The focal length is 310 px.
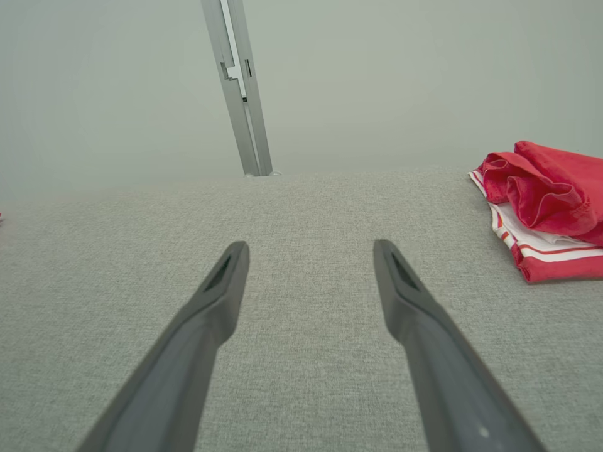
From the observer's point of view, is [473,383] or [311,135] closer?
[473,383]

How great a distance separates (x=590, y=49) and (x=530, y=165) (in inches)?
23.00

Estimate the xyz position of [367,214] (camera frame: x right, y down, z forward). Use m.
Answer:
(0.071, -0.012, 0.334)

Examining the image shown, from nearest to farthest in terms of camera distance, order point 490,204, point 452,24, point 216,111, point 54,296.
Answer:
point 54,296 → point 490,204 → point 452,24 → point 216,111

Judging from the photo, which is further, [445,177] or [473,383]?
[445,177]

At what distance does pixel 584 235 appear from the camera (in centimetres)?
24.4

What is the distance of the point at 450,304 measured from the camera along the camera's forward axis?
0.738ft

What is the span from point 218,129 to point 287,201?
0.470m

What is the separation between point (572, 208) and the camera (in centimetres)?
23.6

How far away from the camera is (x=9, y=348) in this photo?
239mm

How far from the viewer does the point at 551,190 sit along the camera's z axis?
247 mm

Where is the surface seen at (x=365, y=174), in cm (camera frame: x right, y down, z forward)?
(9.1, -7.3, 44.1)

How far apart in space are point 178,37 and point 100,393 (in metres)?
0.697

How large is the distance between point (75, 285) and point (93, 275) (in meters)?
0.017

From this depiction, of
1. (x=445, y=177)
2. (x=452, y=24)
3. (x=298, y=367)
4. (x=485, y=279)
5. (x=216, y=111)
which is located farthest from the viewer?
(x=216, y=111)

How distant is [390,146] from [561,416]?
65.8 cm

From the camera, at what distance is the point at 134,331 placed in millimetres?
237

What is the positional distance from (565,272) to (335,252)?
0.575 ft

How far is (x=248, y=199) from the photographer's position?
40.0cm

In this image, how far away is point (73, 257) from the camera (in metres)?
0.331

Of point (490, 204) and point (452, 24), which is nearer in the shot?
point (490, 204)

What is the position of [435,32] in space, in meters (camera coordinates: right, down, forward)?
(0.267, -0.385, 0.610)

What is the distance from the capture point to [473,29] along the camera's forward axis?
601mm
